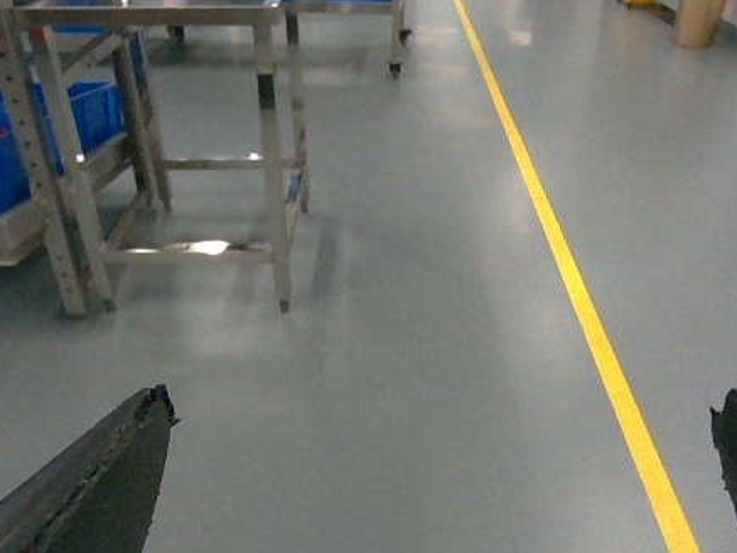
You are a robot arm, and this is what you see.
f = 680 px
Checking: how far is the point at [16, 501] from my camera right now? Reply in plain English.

Roughly 8 cm.

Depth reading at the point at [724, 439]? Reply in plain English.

10 cm.

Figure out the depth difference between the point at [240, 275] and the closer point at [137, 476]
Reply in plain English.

189 cm farther.

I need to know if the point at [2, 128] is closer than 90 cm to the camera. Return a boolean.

False

